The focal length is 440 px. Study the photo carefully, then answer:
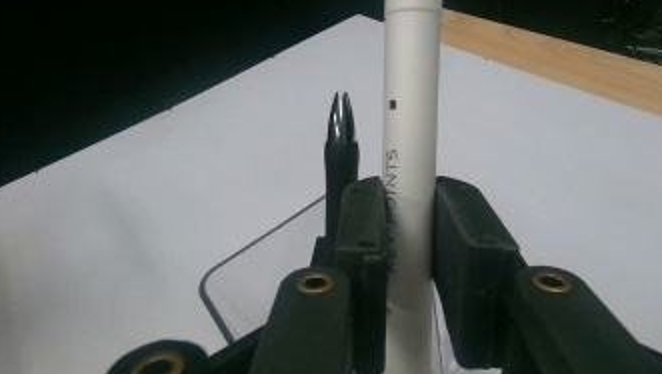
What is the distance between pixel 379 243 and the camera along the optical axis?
0.223 ft

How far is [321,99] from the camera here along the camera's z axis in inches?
15.87

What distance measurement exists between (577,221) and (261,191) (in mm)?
212

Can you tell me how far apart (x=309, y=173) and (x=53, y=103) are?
1.316 ft

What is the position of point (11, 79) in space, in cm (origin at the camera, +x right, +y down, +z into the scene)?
(-36.3, -12.3, 51.9)

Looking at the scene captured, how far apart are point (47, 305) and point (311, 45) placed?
353 millimetres

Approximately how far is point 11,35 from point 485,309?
0.609m

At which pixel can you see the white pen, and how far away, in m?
(409, 95), 0.080 m

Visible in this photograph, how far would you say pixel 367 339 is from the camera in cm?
7.0

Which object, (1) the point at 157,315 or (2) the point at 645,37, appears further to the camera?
(2) the point at 645,37

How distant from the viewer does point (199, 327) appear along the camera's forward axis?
0.250 meters

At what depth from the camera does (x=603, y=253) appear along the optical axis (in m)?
0.224

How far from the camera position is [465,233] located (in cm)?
6.9

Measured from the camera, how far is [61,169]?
407 millimetres

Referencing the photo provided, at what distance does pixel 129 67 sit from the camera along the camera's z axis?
0.586m

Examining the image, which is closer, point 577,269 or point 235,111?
point 577,269

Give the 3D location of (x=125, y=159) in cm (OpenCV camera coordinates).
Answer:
(-18.2, -2.5, 39.8)
